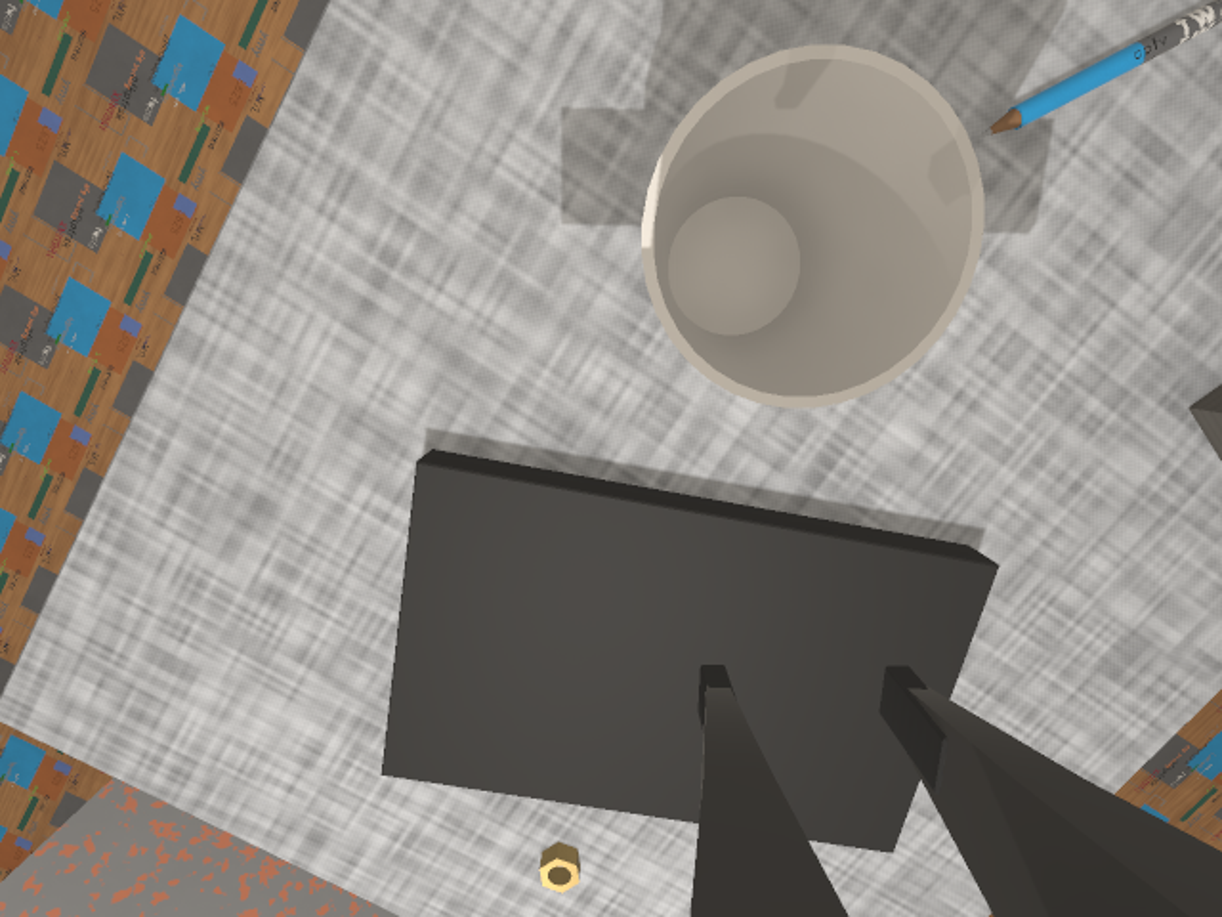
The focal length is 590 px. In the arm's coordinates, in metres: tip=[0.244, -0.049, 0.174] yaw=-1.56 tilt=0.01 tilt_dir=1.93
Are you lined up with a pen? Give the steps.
Pen: at (1110, 67)
Spot straight below the gripper: (698, 486)
Offset right in the image ≈ 0.143 m
Offset up in the image ≈ 0.165 m
Image right, in the arm's axes = (cos(yaw), sin(yaw)) = (cos(-1.56), sin(-1.56)) = (0.011, -1.000)
Image up, in the arm's axes = (-sin(yaw), cos(yaw)) = (1.000, 0.011)
Move = offset right × image right + offset up × image up = 0.143 × (0.011, -1.000) + 0.165 × (1.000, 0.011) = (0.167, -0.141) m
Goal = tip + move = (0.244, -0.049) + (0.167, -0.141) = (0.411, -0.190) m
Distance to move = √(0.167² + (-0.141)²) = 0.219 m
Lined up (within 0.02 m)? 0.219 ≥ 0.02, so no
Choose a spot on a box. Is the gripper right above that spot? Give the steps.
Box: at (619, 629)
Spot straight below the gripper: (698, 486)
Offset right in the image ≈ -0.036 m
Offset up in the image ≈ -0.058 m
Image right, in the arm's axes = (cos(yaw), sin(yaw)) = (cos(-1.56), sin(-1.56)) = (0.011, -1.000)
Image up, in the arm's axes = (-sin(yaw), cos(yaw)) = (1.000, 0.011)
Move = offset right × image right + offset up × image up = -0.036 × (0.011, -1.000) + (-0.058) × (1.000, 0.011) = (-0.058, 0.035) m
Goal = tip + move = (0.244, -0.049) + (-0.058, 0.035) = (0.186, -0.014) m
Distance to move = √((-0.058)² + 0.035²) = 0.068 m
Lined up (within 0.02 m)? 0.068 ≥ 0.02, so no
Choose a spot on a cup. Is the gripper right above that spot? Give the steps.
Cup: at (812, 226)
Spot straight below the gripper: (698, 486)
Offset right in the image ≈ 0.034 m
Offset up in the image ≈ 0.108 m
Image right, in the arm's axes = (cos(yaw), sin(yaw)) = (cos(-1.56), sin(-1.56)) = (0.011, -1.000)
Image up, in the arm's axes = (-sin(yaw), cos(yaw)) = (1.000, 0.011)
Move = offset right × image right + offset up × image up = 0.034 × (0.011, -1.000) + 0.108 × (1.000, 0.011) = (0.108, -0.033) m
Goal = tip + move = (0.244, -0.049) + (0.108, -0.033) = (0.352, -0.082) m
Distance to move = √(0.108² + (-0.033)²) = 0.113 m
Lined up (within 0.02 m)? 0.113 ≥ 0.02, so no
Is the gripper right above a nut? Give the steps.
Nut: at (562, 874)
Spot straight below the gripper: (698, 486)
Offset right in the image ≈ -0.062 m
Offset up in the image ≈ -0.212 m
Image right, in the arm's axes = (cos(yaw), sin(yaw)) = (cos(-1.56), sin(-1.56)) = (0.011, -1.000)
Image up, in the arm's axes = (-sin(yaw), cos(yaw)) = (1.000, 0.011)
Move = offset right × image right + offset up × image up = -0.062 × (0.011, -1.000) + (-0.212) × (1.000, 0.011) = (-0.213, 0.060) m
Goal = tip + move = (0.244, -0.049) + (-0.213, 0.060) = (0.031, 0.011) m
Distance to move = √((-0.213)² + 0.060²) = 0.221 m
Lined up (within 0.02 m)? 0.221 ≥ 0.02, so no
